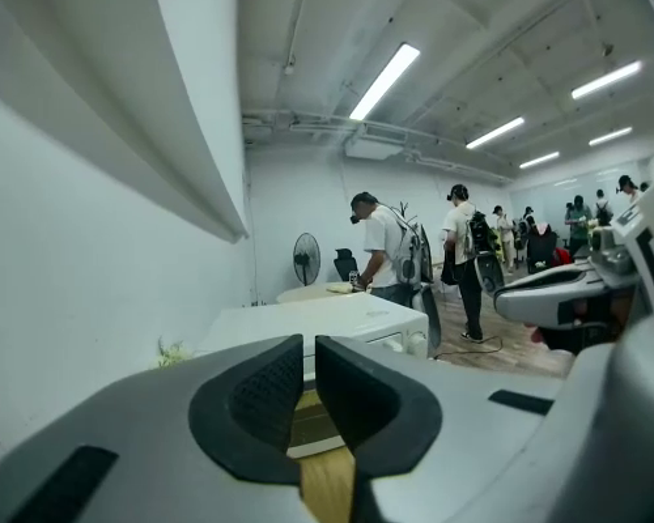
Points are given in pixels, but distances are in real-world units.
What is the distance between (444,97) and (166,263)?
3.98 metres

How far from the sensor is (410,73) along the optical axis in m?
1.86

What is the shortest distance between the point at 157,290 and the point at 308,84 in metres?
2.73

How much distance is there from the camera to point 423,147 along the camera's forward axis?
140.93 inches

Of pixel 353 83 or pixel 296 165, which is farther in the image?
pixel 296 165

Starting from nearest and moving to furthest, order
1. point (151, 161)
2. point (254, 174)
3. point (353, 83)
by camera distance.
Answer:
point (151, 161) → point (353, 83) → point (254, 174)

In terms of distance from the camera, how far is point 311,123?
264.1 centimetres

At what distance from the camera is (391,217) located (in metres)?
1.36

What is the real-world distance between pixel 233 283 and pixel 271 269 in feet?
4.65

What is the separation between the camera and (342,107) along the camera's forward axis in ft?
8.09

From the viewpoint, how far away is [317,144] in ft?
11.05

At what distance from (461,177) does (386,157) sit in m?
2.24

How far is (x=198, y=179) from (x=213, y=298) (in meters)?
0.70

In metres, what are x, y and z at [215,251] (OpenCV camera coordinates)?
(-0.765, -0.058, 1.226)

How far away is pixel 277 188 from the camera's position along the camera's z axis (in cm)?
320.6

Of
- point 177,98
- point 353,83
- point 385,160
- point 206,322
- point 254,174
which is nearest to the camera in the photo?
point 177,98

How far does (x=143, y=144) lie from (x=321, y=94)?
8.785 ft

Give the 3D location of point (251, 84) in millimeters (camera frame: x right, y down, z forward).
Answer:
(-843, -2066, 1672)

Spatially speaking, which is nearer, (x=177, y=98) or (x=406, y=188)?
(x=177, y=98)

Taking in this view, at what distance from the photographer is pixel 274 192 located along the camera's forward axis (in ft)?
10.47

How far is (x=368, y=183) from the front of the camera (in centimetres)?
360.7

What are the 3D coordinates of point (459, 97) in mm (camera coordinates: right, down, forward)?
(2252, -2593, 2286)
